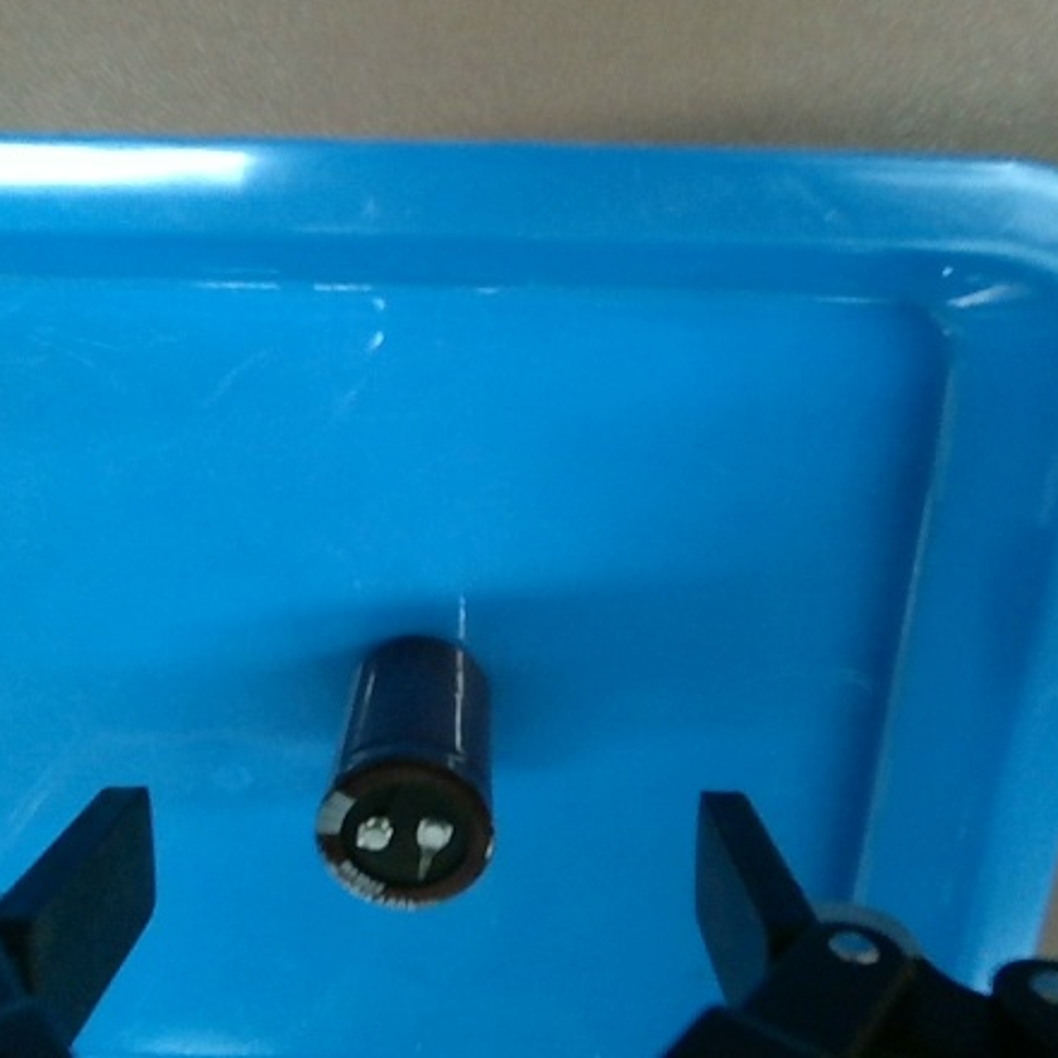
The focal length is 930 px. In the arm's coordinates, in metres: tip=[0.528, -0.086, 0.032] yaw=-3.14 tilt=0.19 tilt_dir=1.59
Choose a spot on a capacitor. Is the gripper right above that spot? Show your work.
Capacitor: pixel (409, 771)
Where the gripper would land: (424, 844)
Error right in the image ≈ -0.001 m
Error up in the image ≈ 0.022 m
Image right, in the arm's axes = (cos(yaw), sin(yaw)) = (cos(-3.14), sin(-3.14)) = (-1.000, -0.002)
Image up, in the arm's axes = (-sin(yaw), cos(yaw)) = (0.002, -1.000)
Move = error right × image right + error up × image up = -0.001 × (-1.000, -0.002) + 0.022 × (0.002, -1.000) = (0.001, -0.022) m
Target = tip + move = (0.528, -0.086) + (0.001, -0.022) = (0.529, -0.108) m
Distance to move = √(0.001² + (-0.022)²) = 0.022 m
Lined up (within 0.02 m)? 0.022 ≥ 0.02, so no
